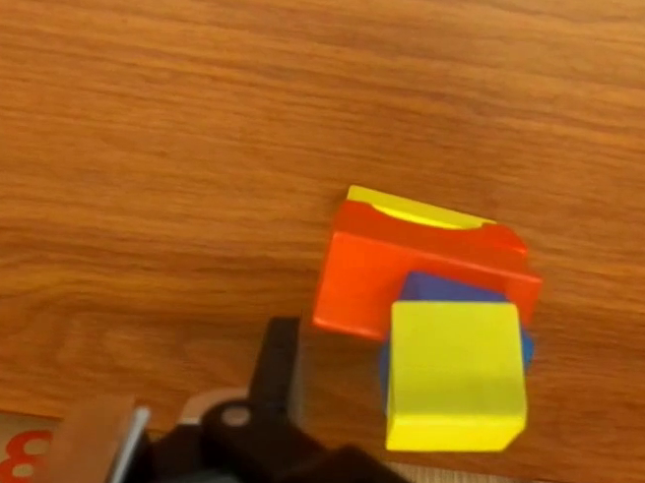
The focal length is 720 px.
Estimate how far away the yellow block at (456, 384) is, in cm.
19.0
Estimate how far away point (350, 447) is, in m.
0.099
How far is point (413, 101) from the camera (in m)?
0.278
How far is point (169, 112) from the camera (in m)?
0.276
